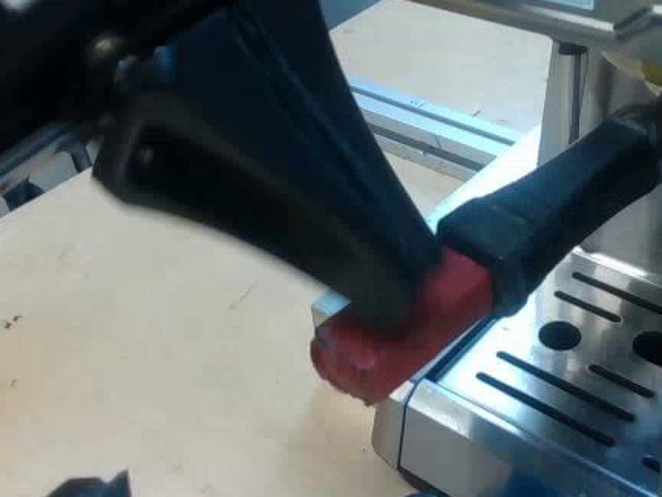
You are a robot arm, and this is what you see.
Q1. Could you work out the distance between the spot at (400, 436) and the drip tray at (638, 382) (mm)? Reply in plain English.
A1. The real-world distance between the spot at (400, 436) and the drip tray at (638, 382) is approximately 105 mm.

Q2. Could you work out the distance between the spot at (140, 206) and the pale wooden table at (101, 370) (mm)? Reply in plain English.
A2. The real-world distance between the spot at (140, 206) and the pale wooden table at (101, 370) is approximately 306 mm.

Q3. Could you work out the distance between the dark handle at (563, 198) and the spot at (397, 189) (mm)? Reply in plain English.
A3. The real-world distance between the dark handle at (563, 198) and the spot at (397, 189) is approximately 55 mm.

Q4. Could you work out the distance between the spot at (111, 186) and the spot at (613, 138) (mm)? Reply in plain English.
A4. The real-world distance between the spot at (111, 186) and the spot at (613, 138) is approximately 145 mm.

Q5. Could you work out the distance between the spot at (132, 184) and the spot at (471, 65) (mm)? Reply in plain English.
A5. The real-world distance between the spot at (132, 184) and the spot at (471, 65) is approximately 550 mm.

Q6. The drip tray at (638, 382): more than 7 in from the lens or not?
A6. yep

